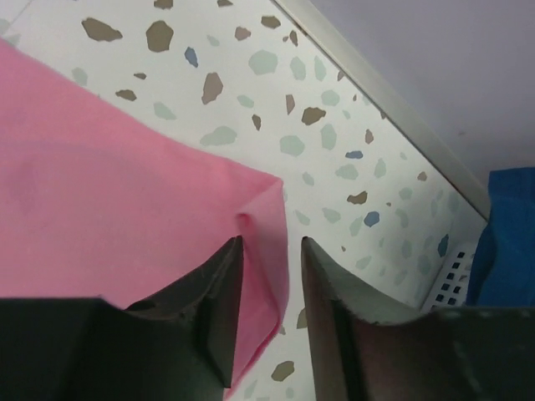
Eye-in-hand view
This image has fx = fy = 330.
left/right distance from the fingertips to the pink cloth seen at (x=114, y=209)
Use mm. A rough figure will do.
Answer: 91 to the left
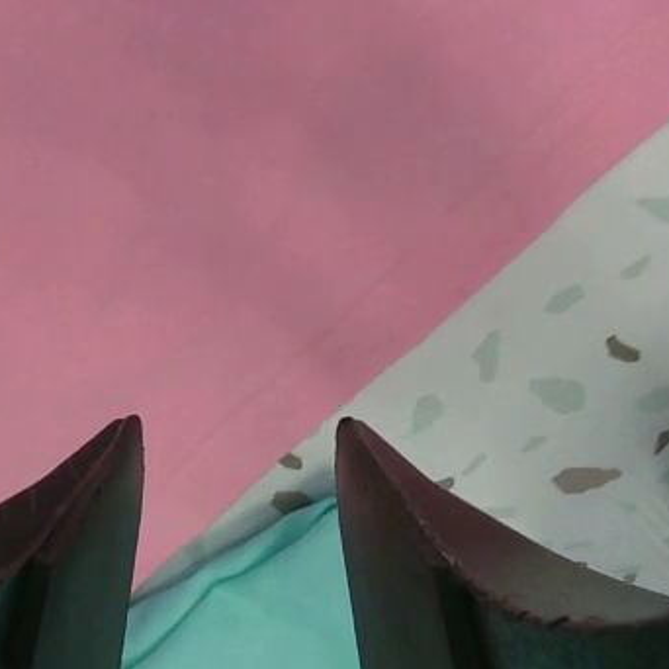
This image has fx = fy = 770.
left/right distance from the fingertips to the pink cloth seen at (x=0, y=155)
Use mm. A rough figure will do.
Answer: 56 to the left
